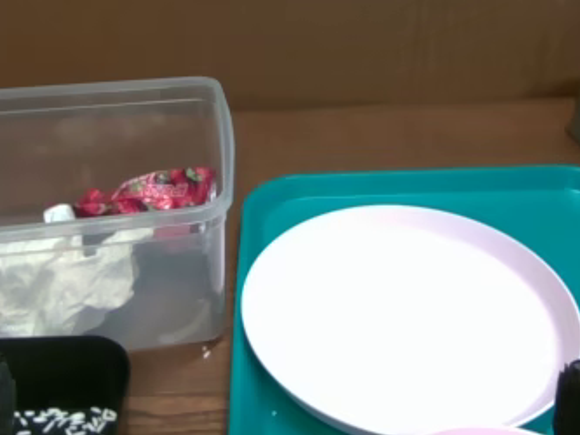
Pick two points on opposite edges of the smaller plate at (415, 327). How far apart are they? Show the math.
Real size ≈ 18.2 cm
Opposite edges: (252, 344), (570, 296)
Size in pixels = √((570 − 252)² + (344 − 296)²) = 322 px
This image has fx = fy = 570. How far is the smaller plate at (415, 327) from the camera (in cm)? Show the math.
Distance = focal length × real size ÷ size in pixels = 570 × 18.2 ÷ 322 = 32.2 cm
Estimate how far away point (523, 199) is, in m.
0.446
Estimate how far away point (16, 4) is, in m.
0.561
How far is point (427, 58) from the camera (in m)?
0.600
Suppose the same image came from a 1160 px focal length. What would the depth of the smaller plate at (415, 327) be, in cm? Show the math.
Distance = focal length × real size ÷ size in pixels = 1160 × 18.2 ÷ 322 = 65.6 cm
